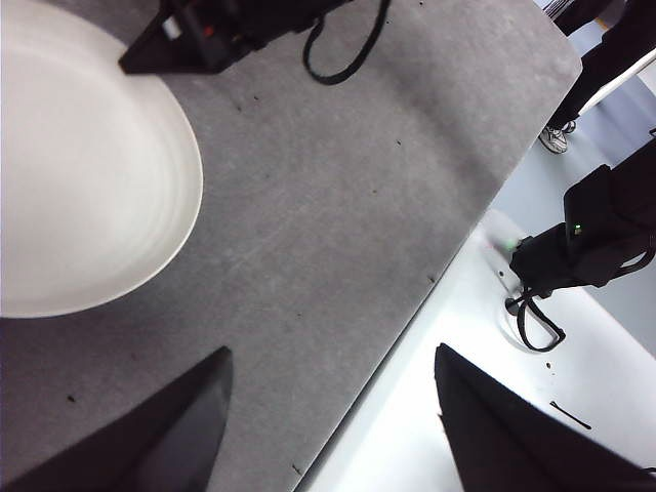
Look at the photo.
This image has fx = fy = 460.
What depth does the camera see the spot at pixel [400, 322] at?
Around 43.1 centimetres

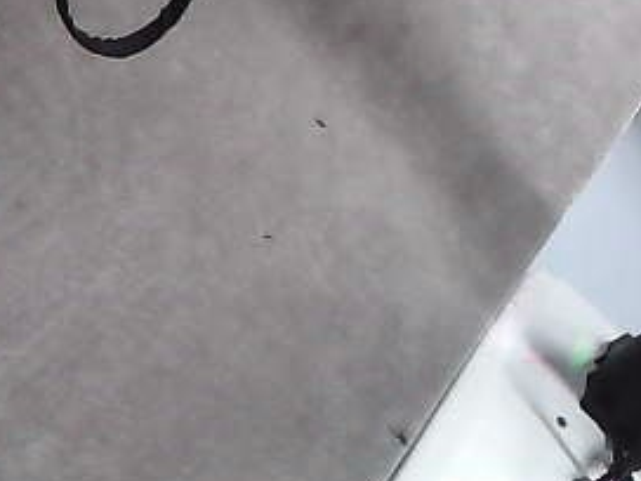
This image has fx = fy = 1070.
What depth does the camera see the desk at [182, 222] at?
Around 46.0 centimetres

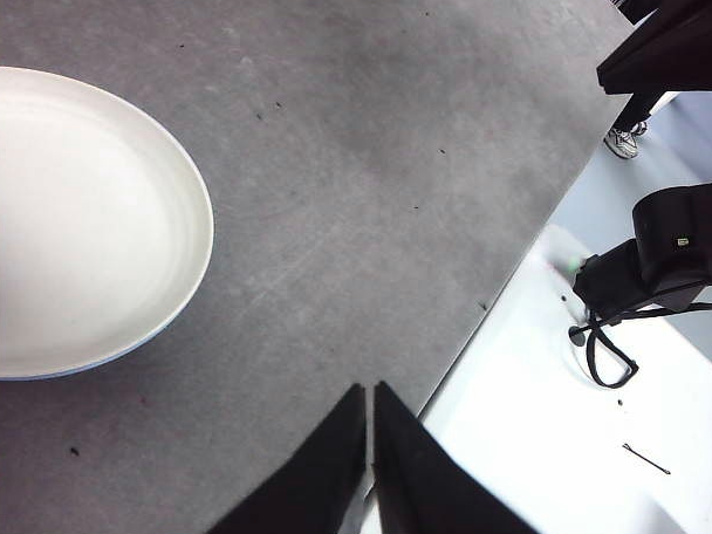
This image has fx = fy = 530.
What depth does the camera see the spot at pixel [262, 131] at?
Around 43.6 centimetres

